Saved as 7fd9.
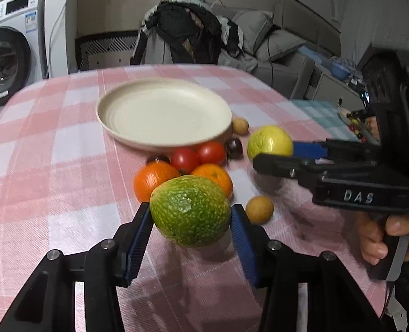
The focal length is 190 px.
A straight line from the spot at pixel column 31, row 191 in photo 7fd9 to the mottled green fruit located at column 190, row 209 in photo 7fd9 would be 18 cm long.
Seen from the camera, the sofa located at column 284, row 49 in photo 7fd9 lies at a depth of 127 cm.
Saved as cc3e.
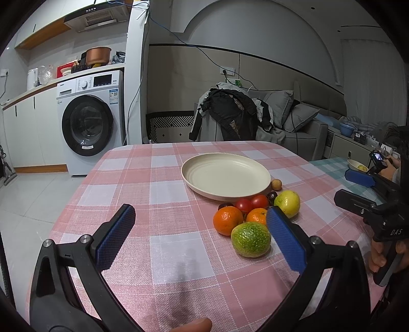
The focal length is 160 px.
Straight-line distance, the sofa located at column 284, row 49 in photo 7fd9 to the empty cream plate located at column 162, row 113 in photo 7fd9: 150 cm.
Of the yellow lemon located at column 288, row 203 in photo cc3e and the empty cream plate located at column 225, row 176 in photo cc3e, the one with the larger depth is the empty cream plate.
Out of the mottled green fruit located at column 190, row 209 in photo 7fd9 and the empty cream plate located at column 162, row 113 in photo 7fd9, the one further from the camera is the empty cream plate.
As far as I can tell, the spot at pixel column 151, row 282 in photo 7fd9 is 12 cm from the camera.
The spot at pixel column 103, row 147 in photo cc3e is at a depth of 102 cm.
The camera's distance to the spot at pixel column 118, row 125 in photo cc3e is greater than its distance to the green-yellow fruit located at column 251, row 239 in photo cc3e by 87 cm.
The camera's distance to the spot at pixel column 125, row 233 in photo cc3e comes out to 9 cm.
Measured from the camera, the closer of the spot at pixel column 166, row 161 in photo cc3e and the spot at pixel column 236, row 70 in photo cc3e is the spot at pixel column 166, row 161 in photo cc3e.
